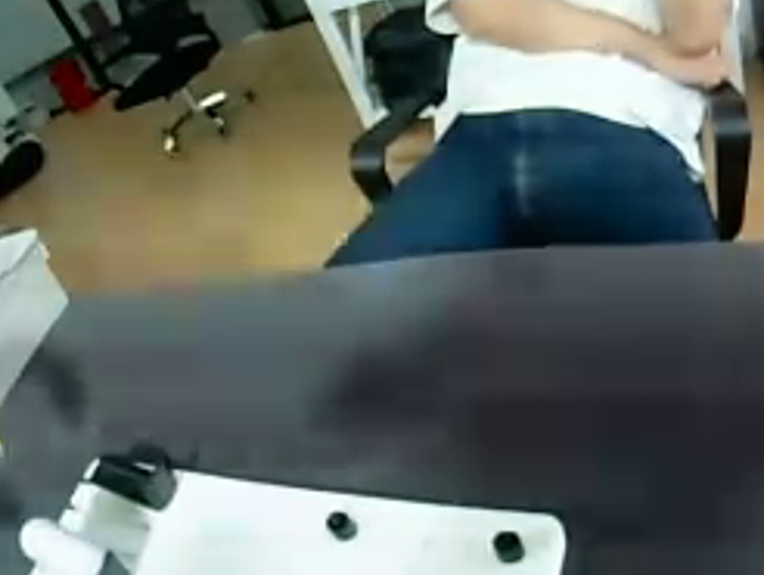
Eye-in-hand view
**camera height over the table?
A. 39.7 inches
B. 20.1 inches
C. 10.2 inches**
C. 10.2 inches

